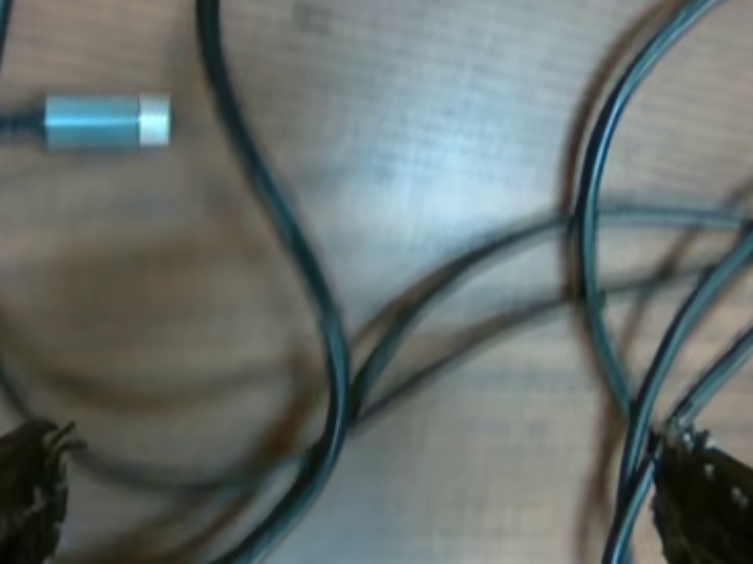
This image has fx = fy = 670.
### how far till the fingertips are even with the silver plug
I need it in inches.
3.5

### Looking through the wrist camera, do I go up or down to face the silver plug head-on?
up

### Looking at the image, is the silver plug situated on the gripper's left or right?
left

